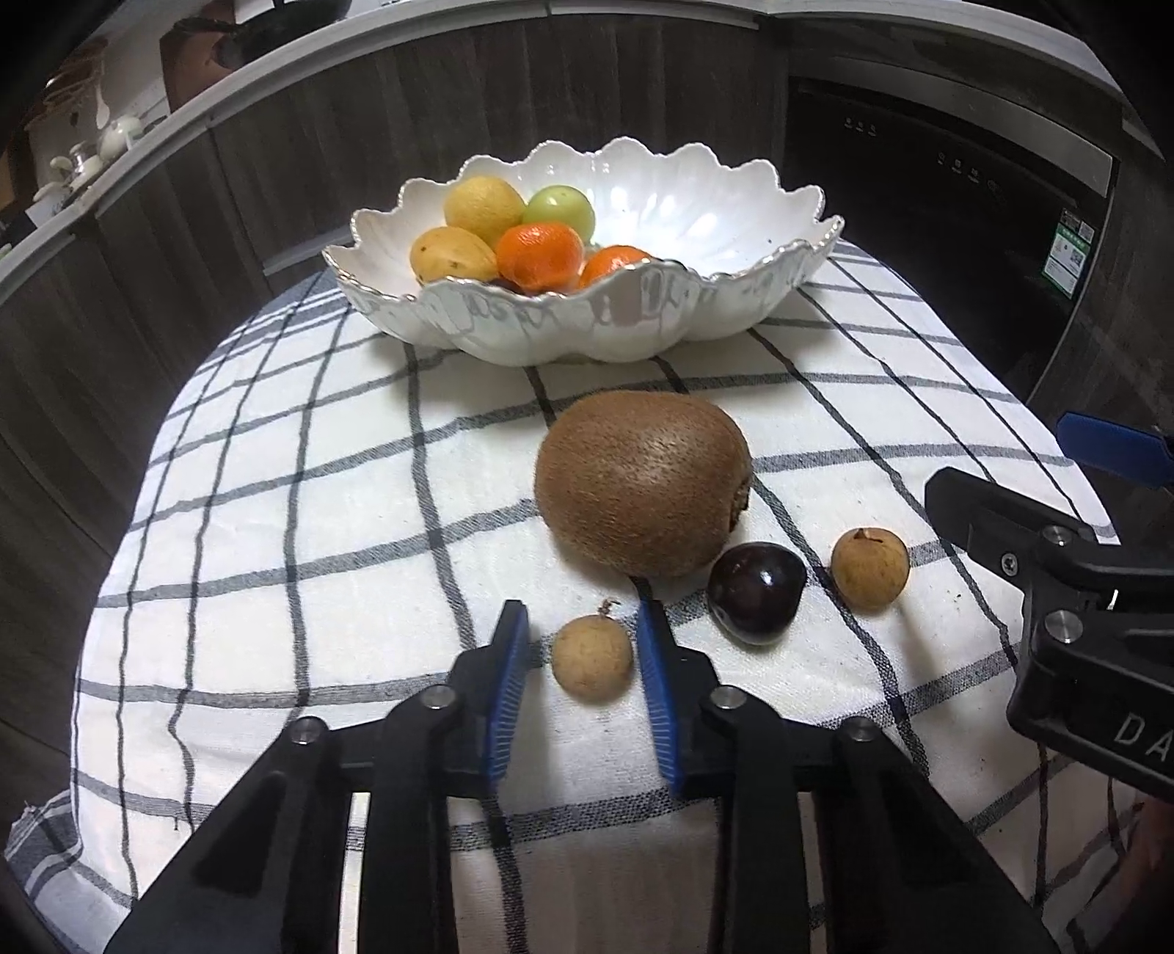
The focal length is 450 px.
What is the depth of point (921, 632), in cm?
11.4
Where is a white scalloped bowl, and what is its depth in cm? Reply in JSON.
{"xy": [660, 323], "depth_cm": 15.2}
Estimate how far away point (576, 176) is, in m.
0.296
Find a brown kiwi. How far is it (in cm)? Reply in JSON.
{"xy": [642, 481], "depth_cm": 10.8}
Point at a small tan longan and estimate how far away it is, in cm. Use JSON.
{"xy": [591, 657], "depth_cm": 10.6}
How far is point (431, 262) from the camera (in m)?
0.220
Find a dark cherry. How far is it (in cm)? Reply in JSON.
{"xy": [756, 593], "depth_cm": 11.2}
